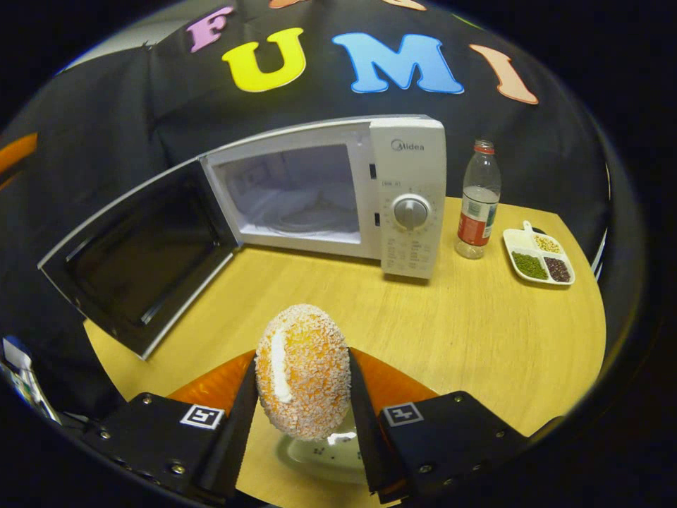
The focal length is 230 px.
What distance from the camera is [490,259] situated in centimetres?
35.1

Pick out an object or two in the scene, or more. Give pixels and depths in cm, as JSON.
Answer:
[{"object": "round orange crumb-coated bun", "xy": [304, 370], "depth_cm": 9.6}, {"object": "wooden table", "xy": [484, 331], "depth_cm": 24.3}, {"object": "white microwave", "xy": [410, 170], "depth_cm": 21.6}, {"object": "plastic bottle", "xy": [477, 201], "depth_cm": 28.8}]

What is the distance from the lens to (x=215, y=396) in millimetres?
69

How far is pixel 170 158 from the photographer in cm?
69.5

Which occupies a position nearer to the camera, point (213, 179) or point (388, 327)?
point (388, 327)

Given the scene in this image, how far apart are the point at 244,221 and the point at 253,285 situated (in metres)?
0.156

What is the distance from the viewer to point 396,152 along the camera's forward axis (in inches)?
8.13

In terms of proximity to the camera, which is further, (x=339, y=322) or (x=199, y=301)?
(x=199, y=301)

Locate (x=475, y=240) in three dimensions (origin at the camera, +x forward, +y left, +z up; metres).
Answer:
(0.332, -0.234, 0.027)

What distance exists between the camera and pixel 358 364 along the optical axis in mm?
113

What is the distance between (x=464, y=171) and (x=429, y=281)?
469 mm

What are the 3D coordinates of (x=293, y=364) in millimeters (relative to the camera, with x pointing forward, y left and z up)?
(98, 21, -62)

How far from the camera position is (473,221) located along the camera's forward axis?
31.3 centimetres

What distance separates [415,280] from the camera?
0.342 m

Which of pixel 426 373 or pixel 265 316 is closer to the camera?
pixel 426 373

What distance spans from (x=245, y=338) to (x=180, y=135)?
93.3 cm

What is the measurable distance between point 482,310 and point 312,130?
0.354 meters

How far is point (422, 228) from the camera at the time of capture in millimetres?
265
